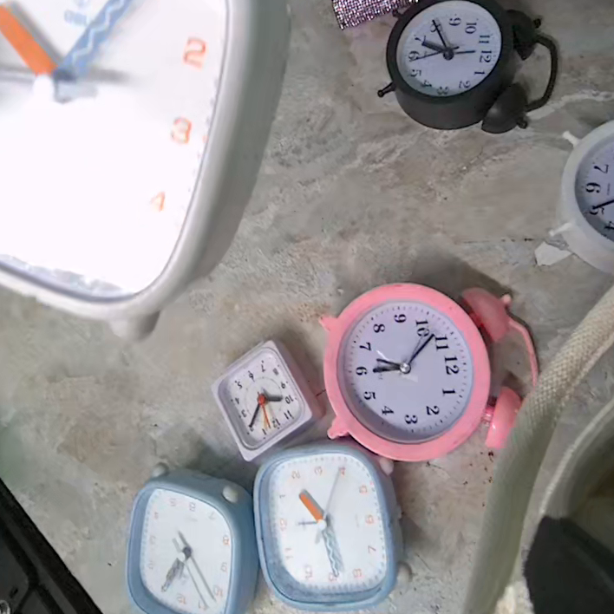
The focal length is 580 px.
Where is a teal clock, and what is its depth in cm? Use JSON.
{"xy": [190, 578], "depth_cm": 41.4}
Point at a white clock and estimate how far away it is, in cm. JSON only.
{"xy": [91, 3], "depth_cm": 12.8}
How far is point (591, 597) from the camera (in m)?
0.08
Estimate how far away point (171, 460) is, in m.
0.47
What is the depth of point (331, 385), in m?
0.40
